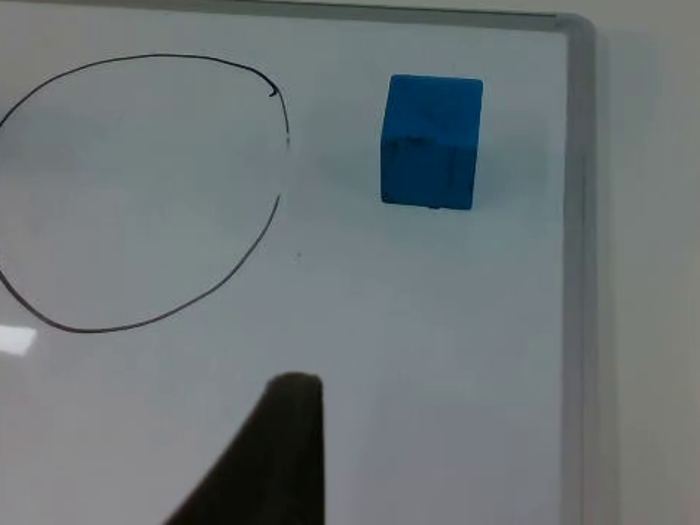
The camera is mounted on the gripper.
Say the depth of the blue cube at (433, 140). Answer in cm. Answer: Close to 44.2 centimetres.
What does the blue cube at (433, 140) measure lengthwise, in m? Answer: It measures roughly 0.069 metres.
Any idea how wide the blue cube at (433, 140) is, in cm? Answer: My estimate is 4.7 centimetres.
